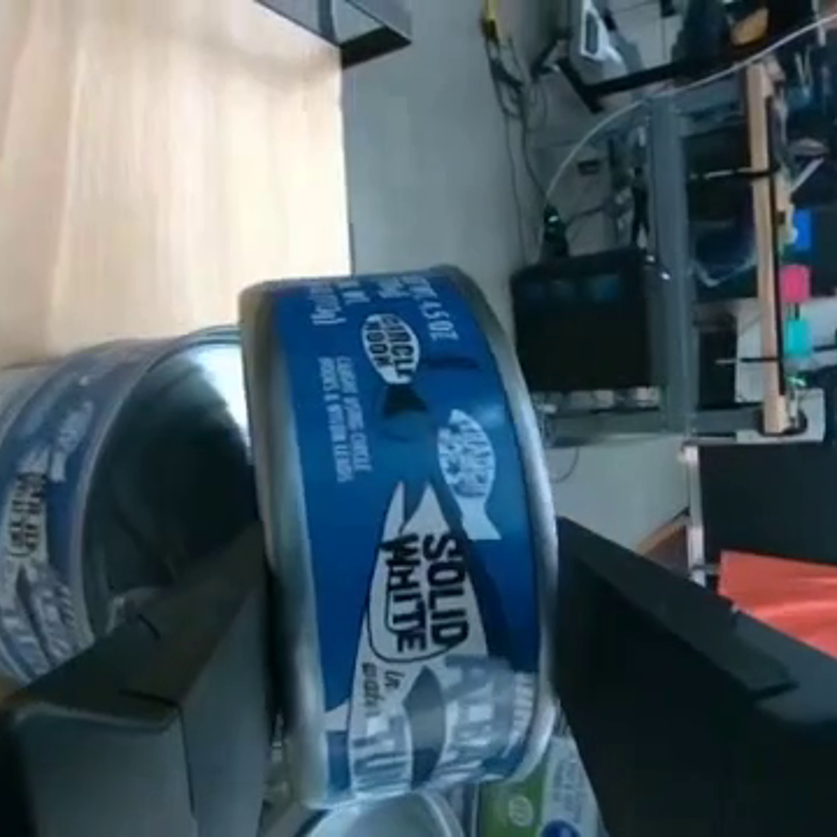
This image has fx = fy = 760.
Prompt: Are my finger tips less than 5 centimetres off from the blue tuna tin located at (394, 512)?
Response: Yes.

